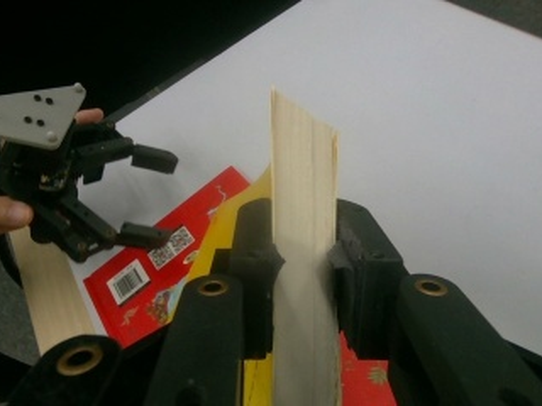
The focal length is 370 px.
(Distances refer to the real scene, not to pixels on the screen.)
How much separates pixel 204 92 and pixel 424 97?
0.25 metres

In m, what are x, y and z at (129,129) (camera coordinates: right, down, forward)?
(-0.170, -0.089, 0.440)

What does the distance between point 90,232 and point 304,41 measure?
1.088ft

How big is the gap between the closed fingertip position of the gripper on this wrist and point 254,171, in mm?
254

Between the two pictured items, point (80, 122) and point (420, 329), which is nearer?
point (420, 329)

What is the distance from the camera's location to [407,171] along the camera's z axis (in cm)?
32.3

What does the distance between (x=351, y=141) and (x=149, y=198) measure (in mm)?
210

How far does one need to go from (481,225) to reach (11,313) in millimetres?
1348

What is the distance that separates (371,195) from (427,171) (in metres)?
0.05

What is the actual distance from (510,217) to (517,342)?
9.4cm

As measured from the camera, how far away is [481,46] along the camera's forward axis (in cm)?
37.8

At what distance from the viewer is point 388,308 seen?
0.08m

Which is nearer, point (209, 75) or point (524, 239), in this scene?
point (524, 239)

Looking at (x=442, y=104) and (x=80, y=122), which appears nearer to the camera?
(x=80, y=122)

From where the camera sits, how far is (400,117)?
0.35m

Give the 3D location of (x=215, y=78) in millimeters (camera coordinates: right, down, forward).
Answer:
(-68, -153, 451)

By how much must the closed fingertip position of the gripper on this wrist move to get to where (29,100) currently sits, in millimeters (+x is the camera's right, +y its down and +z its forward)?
(-163, -73, 121)

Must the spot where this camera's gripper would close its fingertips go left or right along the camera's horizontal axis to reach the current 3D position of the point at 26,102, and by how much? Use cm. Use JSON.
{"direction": "left", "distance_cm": 16.4}

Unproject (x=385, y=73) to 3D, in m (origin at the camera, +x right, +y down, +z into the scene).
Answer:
(0.121, -0.137, 0.390)

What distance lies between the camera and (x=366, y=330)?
0.256 ft

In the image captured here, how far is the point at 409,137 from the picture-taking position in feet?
1.12

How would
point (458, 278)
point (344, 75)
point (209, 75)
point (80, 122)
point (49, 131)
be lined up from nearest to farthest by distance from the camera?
1. point (49, 131)
2. point (458, 278)
3. point (80, 122)
4. point (344, 75)
5. point (209, 75)

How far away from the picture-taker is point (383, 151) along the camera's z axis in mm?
340

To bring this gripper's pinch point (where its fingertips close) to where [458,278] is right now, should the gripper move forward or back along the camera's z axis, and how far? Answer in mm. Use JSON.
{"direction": "forward", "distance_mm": 156}

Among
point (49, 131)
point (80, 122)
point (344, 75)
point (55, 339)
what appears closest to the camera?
point (49, 131)

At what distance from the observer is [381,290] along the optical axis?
0.250ft

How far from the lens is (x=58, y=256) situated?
1.283 ft
